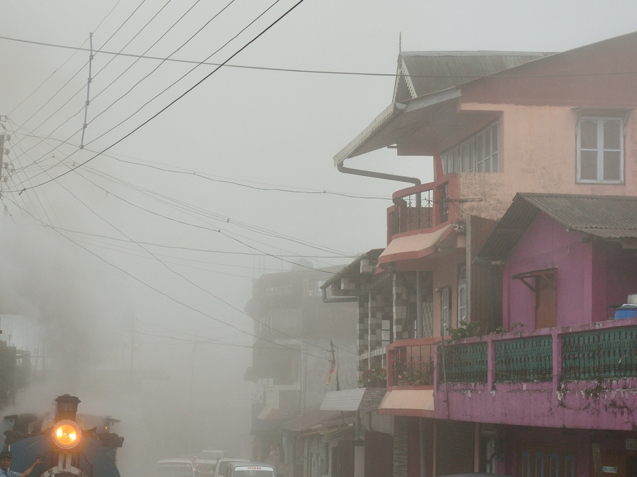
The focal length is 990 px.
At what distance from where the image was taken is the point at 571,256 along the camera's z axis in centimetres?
1760

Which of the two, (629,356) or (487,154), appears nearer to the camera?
(629,356)

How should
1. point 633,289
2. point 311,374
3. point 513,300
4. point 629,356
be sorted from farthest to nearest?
1. point 311,374
2. point 513,300
3. point 633,289
4. point 629,356

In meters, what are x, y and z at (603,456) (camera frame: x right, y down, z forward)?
(4.74, 3.64, 16.65)

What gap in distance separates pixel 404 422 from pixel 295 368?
1244 inches

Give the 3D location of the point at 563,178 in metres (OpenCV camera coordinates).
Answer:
(5.18, -1.27, 21.47)

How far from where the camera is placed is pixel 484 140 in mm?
22913

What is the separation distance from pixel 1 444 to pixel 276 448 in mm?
33689

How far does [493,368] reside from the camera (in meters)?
18.0

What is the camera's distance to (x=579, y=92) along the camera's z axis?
847 inches

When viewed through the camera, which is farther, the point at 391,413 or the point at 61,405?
the point at 391,413

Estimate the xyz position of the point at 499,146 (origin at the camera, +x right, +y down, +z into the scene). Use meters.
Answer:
(3.87, -1.95, 21.58)

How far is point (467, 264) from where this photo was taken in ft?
66.0

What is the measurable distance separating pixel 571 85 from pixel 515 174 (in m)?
2.22

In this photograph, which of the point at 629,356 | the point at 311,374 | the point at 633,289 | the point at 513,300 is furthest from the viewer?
the point at 311,374

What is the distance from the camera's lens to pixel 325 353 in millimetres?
56068

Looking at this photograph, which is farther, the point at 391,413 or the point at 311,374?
the point at 311,374

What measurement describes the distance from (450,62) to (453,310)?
6014mm

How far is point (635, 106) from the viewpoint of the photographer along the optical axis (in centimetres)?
2130

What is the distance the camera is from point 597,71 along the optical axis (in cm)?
2138

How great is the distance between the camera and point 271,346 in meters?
60.7

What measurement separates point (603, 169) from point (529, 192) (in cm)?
277

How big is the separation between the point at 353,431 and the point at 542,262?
49.5ft
